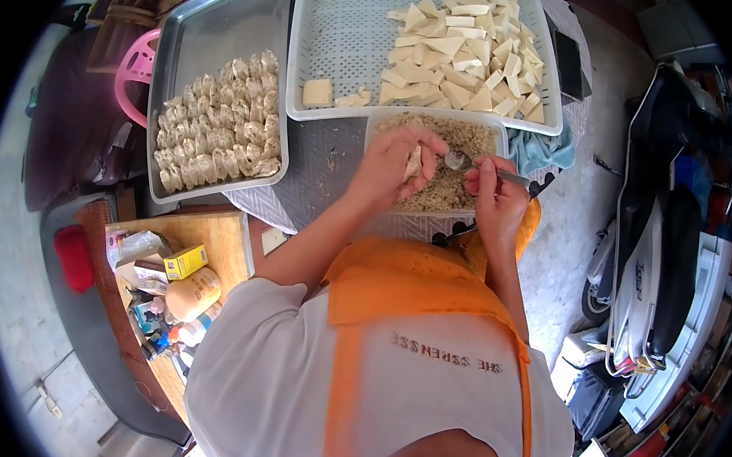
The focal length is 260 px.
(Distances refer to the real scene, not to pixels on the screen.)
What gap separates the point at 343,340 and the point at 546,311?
1.499 metres

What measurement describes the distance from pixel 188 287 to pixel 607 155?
1.855 m

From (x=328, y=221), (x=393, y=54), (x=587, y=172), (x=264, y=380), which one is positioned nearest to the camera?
(x=264, y=380)

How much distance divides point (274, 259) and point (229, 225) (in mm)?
348

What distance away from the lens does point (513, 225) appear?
0.919 feet

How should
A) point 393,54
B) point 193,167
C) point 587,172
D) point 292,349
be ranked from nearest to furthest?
point 292,349
point 393,54
point 193,167
point 587,172

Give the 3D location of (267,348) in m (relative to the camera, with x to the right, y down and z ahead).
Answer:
(-0.073, 0.086, 0.162)

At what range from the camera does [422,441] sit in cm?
11.7

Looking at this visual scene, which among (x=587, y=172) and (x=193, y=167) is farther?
(x=587, y=172)

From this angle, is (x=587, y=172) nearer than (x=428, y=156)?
No

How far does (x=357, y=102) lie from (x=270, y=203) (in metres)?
0.227

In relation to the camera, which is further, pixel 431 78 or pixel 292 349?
pixel 431 78

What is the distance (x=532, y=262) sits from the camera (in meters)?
1.099

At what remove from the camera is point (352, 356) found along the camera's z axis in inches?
6.75

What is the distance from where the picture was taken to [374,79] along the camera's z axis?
37.0 centimetres

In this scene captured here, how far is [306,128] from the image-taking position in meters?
0.399

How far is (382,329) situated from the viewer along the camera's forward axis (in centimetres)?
19.5

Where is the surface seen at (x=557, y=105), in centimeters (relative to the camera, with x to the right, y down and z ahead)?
(33.2, -22.3, 31.6)

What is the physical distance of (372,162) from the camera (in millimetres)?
271

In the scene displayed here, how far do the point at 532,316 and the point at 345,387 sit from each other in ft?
4.804

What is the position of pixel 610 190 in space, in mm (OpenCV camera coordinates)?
(1338, -238, 909)

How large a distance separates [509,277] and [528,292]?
3.634 feet

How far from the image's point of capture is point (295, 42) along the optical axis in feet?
1.037
